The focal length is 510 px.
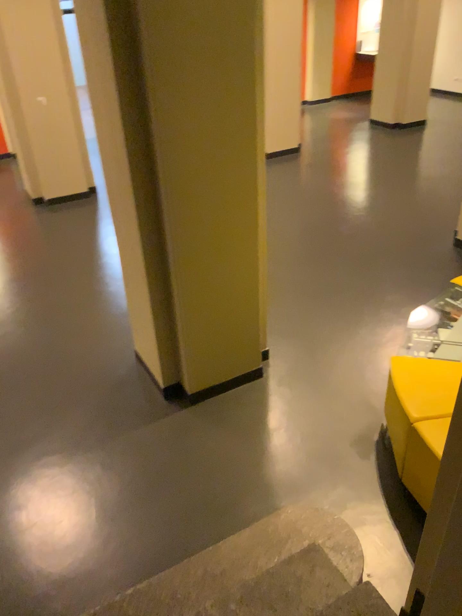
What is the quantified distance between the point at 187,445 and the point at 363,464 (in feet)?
3.31

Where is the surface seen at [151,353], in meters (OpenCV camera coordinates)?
(-0.50, 0.33, 3.28)

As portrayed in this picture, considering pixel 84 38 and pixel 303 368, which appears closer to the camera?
pixel 84 38

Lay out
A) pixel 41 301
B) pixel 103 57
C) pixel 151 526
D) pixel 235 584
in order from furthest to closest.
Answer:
1. pixel 41 301
2. pixel 151 526
3. pixel 103 57
4. pixel 235 584

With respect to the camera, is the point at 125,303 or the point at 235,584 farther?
the point at 125,303

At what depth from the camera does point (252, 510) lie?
2.62 m

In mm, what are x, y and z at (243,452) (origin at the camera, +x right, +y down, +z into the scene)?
(76, 872, 2967)

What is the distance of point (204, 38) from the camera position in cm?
232

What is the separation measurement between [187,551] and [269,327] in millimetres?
1898

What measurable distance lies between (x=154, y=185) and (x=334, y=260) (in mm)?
2661

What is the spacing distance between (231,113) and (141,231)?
0.78 m

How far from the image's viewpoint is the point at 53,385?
3.55 meters

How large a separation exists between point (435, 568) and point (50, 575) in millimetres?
1880

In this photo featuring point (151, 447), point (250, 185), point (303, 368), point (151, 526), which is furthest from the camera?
point (303, 368)

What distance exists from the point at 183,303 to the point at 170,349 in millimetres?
386

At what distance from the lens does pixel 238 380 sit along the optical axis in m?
3.47

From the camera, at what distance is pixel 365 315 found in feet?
13.4

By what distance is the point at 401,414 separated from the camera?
258 centimetres

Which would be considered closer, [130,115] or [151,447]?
[130,115]

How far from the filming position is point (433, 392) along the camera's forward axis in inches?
100.0

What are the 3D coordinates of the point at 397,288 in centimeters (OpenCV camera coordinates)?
(143, -11, 441)

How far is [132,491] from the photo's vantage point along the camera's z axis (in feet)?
9.11

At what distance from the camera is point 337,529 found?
2.37m
